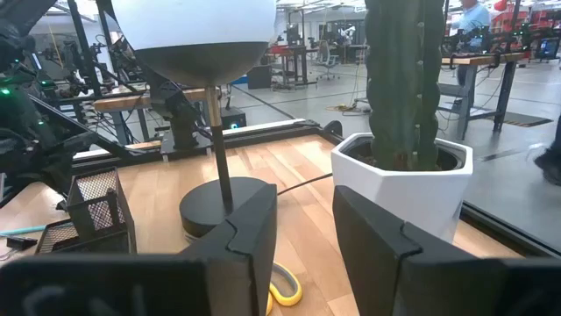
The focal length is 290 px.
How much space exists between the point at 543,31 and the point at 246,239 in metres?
4.60

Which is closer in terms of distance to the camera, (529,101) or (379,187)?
(379,187)

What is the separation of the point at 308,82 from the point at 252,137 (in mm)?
4571

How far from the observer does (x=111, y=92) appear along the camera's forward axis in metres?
1.86

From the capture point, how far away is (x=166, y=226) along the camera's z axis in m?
0.45

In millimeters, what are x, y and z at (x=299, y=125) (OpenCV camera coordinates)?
(60, -101, 879)

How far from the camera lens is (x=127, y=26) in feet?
0.90

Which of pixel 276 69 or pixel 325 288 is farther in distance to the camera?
pixel 276 69

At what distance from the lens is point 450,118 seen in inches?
135.71

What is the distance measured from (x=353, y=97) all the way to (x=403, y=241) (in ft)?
15.11

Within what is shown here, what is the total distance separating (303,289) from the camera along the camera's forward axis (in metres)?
0.31

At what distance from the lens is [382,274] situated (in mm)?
67

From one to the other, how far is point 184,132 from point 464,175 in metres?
0.63

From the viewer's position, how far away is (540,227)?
5.655 ft

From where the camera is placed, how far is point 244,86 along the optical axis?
218.44 inches

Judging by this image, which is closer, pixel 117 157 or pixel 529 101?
pixel 117 157

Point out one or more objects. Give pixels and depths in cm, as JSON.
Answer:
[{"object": "white hexagonal pot", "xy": [405, 175], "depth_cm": 24.3}, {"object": "white globe lamp", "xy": [221, 204], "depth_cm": 44.5}]

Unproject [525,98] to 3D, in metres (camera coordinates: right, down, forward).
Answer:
(3.637, -0.872, 4.150)
